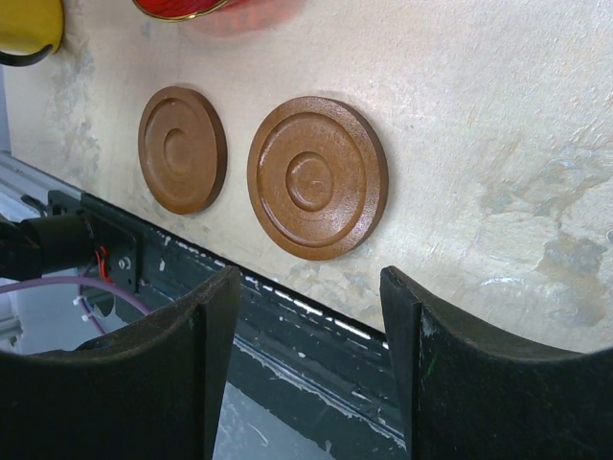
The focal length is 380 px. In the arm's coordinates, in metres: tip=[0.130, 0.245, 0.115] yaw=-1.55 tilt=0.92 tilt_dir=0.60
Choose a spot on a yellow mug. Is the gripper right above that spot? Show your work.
Yellow mug: at (31, 23)
Spot straight below the gripper: (409, 237)
Offset right in the picture ≈ -0.392 m
Offset up in the picture ≈ 0.195 m
Picture right, in the arm's axes = (cos(yaw), sin(yaw)) = (cos(-1.55), sin(-1.55)) = (0.021, -1.000)
Picture up, in the arm's axes = (-sin(yaw), cos(yaw)) = (1.000, 0.021)
Move = offset right × picture right + offset up × picture up = -0.392 × (0.021, -1.000) + 0.195 × (1.000, 0.021) = (0.187, 0.396) m
Target = tip + move = (0.130, 0.245) + (0.187, 0.396) = (0.317, 0.641) m
Length of the move = √(0.187² + 0.396²) = 0.438 m
Lined up (within 0.02 m)? 0.438 ≥ 0.02, so no
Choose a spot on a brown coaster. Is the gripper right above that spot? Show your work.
Brown coaster: at (318, 181)
Spot straight below the gripper: (409, 237)
Offset right in the picture ≈ -0.062 m
Offset up in the picture ≈ 0.034 m
Picture right, in the arm's axes = (cos(yaw), sin(yaw)) = (cos(-1.55), sin(-1.55)) = (0.021, -1.000)
Picture up, in the arm's axes = (-sin(yaw), cos(yaw)) = (1.000, 0.021)
Move = offset right × picture right + offset up × picture up = -0.062 × (0.021, -1.000) + 0.034 × (1.000, 0.021) = (0.033, 0.063) m
Target = tip + move = (0.130, 0.245) + (0.033, 0.063) = (0.163, 0.308) m
Length of the move = √(0.033² + 0.063²) = 0.071 m
Lined up (within 0.02 m)? 0.071 ≥ 0.02, so no
